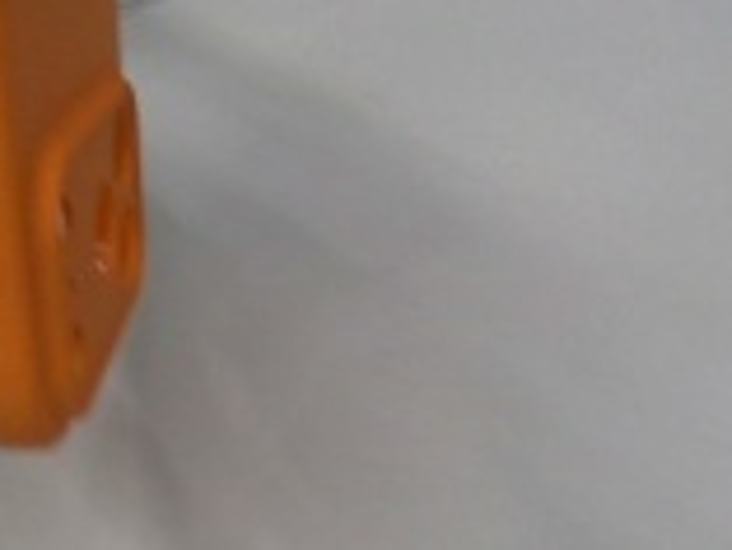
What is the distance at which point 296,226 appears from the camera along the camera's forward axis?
0.27 metres

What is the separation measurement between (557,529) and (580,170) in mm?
120

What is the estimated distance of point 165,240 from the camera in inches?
10.32

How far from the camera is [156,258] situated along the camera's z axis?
25.6 cm

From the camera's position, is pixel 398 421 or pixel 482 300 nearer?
pixel 398 421

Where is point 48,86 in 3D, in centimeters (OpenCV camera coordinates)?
(-4.1, -2.4, 13.1)

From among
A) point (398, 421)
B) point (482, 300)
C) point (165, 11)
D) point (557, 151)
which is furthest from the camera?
point (165, 11)

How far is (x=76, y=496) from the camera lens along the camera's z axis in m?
0.20

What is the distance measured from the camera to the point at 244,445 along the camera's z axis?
211 millimetres

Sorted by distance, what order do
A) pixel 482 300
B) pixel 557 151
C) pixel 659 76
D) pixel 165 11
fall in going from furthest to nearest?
pixel 165 11 > pixel 659 76 > pixel 557 151 > pixel 482 300

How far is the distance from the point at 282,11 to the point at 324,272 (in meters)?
0.14

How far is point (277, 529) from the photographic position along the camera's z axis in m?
0.20

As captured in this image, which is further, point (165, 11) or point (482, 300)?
point (165, 11)

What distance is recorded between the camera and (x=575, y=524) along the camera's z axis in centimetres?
19.8

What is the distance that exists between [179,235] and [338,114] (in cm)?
7.0

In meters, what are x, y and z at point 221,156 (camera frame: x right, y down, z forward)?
(-0.042, -0.033, 0.290)

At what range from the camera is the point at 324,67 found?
1.072ft

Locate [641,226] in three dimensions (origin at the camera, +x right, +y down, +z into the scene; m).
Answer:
(0.070, -0.012, 0.269)

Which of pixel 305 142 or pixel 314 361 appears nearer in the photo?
pixel 314 361

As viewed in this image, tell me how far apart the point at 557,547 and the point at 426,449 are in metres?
0.03

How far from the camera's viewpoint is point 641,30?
1.137 ft

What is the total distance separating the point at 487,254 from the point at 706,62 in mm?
120

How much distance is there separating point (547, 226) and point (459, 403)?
67 millimetres
